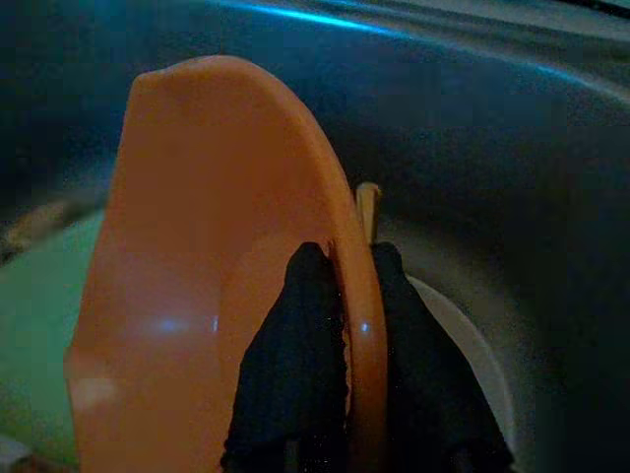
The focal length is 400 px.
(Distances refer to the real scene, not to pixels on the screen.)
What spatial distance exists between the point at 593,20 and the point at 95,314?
0.378 meters

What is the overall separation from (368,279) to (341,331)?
0.010m

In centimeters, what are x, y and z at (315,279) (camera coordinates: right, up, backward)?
(0.0, -0.9, -7.5)

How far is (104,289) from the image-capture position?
0.666ft

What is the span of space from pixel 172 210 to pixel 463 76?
0.198m

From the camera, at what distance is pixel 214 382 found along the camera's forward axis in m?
0.183

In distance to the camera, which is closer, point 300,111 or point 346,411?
point 346,411

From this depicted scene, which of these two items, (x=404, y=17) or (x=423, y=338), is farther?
(x=404, y=17)

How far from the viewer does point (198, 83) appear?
5.52 inches

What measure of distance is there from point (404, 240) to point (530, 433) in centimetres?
15.0

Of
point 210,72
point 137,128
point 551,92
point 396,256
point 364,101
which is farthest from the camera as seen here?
point 364,101

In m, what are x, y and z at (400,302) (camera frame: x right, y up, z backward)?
(0.015, -0.012, -0.071)

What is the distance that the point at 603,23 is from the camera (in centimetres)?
27.8

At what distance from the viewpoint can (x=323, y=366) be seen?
0.060m

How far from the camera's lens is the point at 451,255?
0.307 metres

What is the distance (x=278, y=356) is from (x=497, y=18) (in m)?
0.300

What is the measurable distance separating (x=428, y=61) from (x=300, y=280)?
0.756 feet

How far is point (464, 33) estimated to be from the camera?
255 millimetres

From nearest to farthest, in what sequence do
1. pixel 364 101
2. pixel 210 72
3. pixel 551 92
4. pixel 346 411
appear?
pixel 346 411 < pixel 210 72 < pixel 551 92 < pixel 364 101

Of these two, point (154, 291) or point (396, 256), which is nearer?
point (396, 256)

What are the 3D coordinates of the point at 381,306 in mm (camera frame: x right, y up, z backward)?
(12, -13, -69)

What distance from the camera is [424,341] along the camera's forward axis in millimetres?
64

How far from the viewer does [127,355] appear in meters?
0.199
